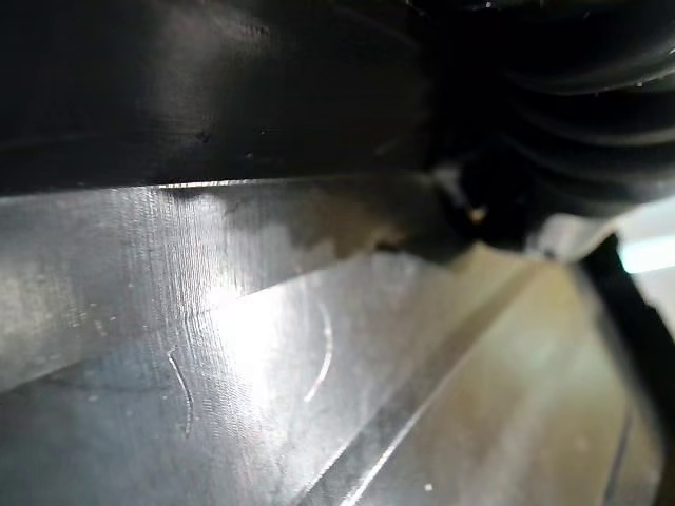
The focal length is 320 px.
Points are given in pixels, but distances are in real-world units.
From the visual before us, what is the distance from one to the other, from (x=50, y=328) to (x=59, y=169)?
1.8 cm

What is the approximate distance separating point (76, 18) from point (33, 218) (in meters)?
0.024

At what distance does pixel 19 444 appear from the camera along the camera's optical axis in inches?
1.24

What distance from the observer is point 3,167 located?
3.2 cm

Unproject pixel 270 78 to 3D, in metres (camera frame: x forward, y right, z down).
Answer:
(0.052, -0.012, -0.029)

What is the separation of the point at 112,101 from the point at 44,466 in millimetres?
41

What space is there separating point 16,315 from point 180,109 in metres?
0.031

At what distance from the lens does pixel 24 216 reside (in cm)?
3.4

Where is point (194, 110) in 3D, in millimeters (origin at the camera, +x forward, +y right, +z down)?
(45, -22, -21)

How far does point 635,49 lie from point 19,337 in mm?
80

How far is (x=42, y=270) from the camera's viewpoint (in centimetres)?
3.4

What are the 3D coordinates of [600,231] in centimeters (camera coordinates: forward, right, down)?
(7.4, 5.8, -0.7)

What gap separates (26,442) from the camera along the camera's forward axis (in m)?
0.032

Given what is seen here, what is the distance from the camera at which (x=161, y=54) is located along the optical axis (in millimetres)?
41

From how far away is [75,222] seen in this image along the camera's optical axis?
0.121 ft

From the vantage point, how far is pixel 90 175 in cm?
3.8

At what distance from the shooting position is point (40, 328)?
0.112 ft
